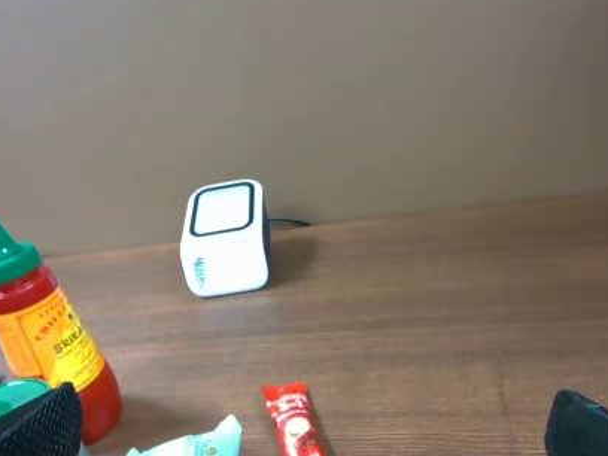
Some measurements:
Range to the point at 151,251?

Estimated at 66.8 centimetres.

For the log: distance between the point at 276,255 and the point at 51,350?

~29.4 centimetres

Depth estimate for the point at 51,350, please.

Somewhere near 32.6 centimetres.

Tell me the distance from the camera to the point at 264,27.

Depth: 54.2 centimetres.

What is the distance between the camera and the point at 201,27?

The depth is 55.1 centimetres.

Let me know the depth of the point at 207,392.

Close to 38.7 centimetres.

